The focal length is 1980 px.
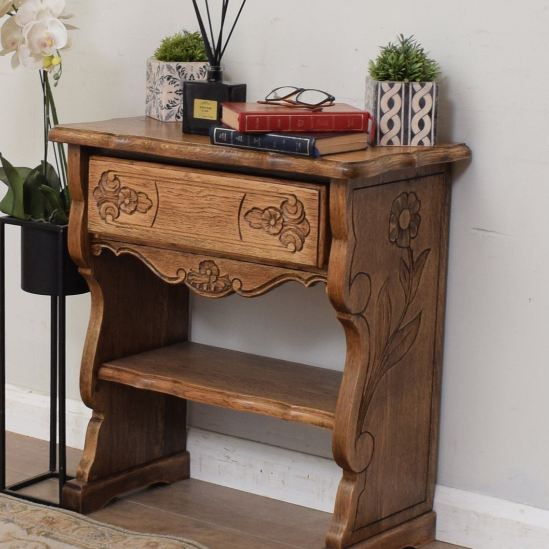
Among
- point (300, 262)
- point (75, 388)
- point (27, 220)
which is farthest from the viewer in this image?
point (75, 388)

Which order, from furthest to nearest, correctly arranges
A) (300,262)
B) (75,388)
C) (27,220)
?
(75,388), (27,220), (300,262)

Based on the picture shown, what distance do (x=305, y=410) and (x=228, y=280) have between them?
30 cm

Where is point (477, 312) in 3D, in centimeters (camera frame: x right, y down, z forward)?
(43, 8, 421)

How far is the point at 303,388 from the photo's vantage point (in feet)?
13.8

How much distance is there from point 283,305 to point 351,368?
847 mm

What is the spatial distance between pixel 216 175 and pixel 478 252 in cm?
63

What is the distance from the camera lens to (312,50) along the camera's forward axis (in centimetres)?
443

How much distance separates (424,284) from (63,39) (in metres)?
0.97

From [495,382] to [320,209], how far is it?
2.49 ft

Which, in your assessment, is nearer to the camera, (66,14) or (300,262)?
(300,262)

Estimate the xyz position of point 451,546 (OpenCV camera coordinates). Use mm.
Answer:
(387, 596, 4335)

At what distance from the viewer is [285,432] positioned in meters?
4.73

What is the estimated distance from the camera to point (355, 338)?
151 inches

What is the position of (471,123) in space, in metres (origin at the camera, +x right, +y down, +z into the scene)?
(0.41, -0.31, 4.11)

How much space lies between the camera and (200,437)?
498 cm

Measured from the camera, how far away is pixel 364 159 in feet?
11.8

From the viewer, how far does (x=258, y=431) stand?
15.8 feet

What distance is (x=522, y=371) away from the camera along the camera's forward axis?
13.6ft

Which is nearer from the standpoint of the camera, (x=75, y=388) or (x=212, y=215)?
(x=212, y=215)

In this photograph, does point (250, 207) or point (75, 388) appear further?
point (75, 388)

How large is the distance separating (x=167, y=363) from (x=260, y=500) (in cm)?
46

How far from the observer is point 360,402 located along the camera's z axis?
12.6ft
